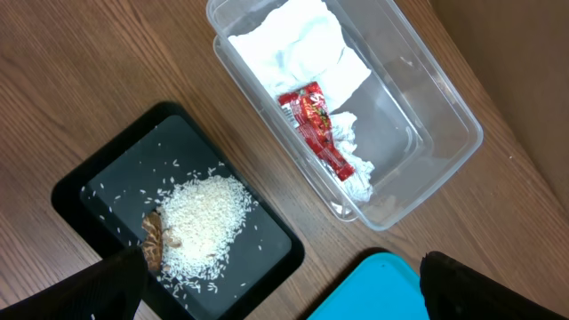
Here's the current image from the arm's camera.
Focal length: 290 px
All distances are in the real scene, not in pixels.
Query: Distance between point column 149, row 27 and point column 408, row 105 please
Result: around 38.1 centimetres
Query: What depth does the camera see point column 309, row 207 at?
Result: around 41.5 centimetres
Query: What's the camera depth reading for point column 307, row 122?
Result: around 37.2 centimetres
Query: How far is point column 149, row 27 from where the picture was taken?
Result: around 38.5 centimetres
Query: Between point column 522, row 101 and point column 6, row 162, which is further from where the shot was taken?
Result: point column 522, row 101
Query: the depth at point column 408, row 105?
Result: around 42.9 centimetres
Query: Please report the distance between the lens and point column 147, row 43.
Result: around 38.3 centimetres
